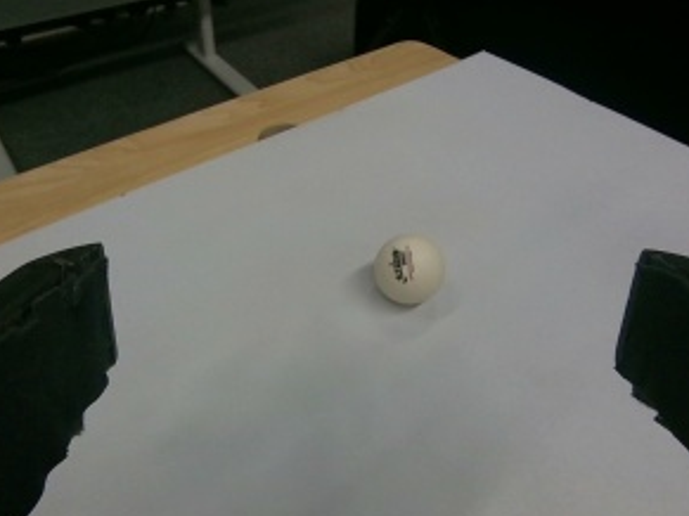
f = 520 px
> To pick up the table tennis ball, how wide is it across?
38 millimetres
